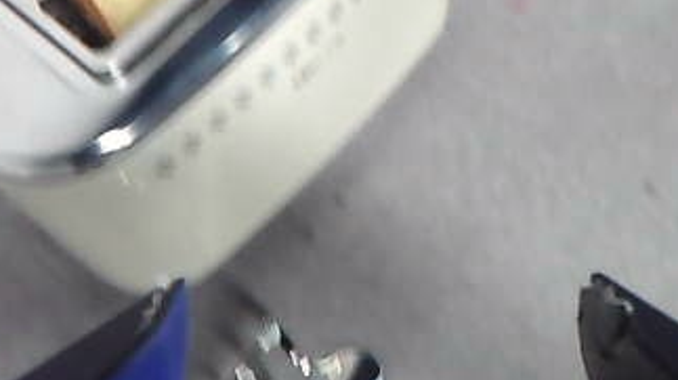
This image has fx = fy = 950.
<question>State whether the gripper appears to the left or right of the toaster in the photo.</question>
<answer>right</answer>
<question>Is it true that advancing the gripper 100 mm would make its fingertips undershoot the toaster?</question>
<answer>yep</answer>
